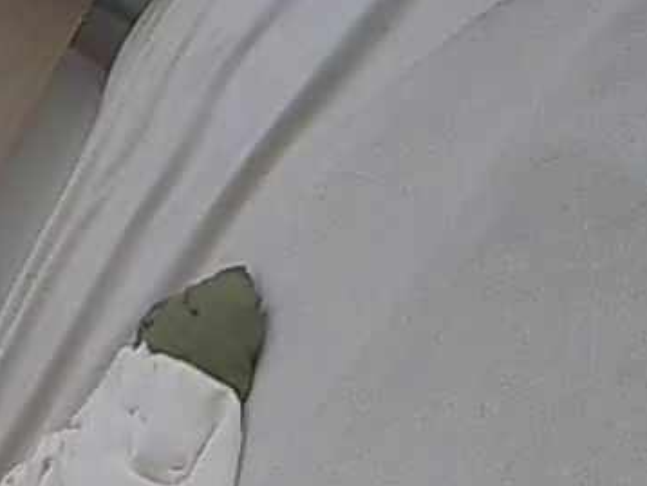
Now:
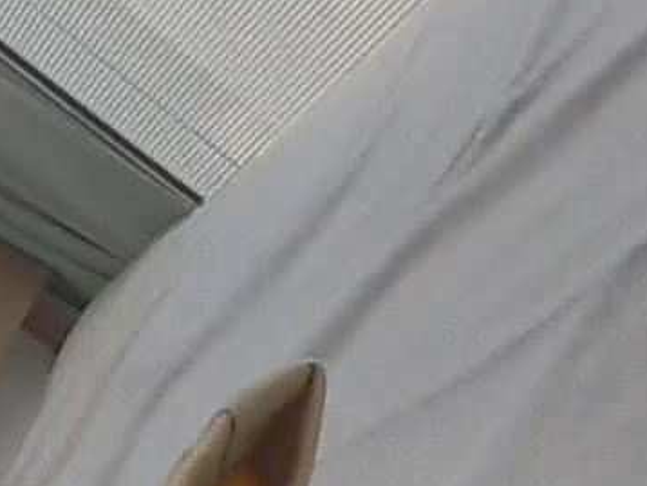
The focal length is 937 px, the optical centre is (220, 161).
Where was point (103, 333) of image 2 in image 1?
[162, 33]
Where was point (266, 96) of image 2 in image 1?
out of view
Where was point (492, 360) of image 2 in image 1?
out of view
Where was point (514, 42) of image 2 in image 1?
out of view
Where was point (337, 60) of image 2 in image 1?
out of view
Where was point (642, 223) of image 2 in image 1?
out of view
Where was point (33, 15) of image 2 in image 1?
out of view
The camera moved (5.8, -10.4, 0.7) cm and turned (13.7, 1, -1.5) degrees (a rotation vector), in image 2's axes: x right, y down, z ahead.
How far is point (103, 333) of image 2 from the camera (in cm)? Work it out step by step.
In image 1: (162, 33)
Lens distortion: small
Corrected for the turn = (162, 33) rotated by (-13.7, -1, 1.5) degrees = (146, 256)
Parallax in y = 256 - 333 = -77 px
Pixels from centre = 256 - 161 = 95 px
Depth = (focal length * move down - pixels from centre * move ahead) / parallax = (937 * (-10.4) - 95 * 0.7) / (-77) = (-9744.8 - 66.5) / (-77) = -9811.3 / (-77) = 127.4 cm
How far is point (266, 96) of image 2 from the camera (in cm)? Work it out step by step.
In image 1: out of view, so can't triangulate
Depth by eye ~ 137.9 cm
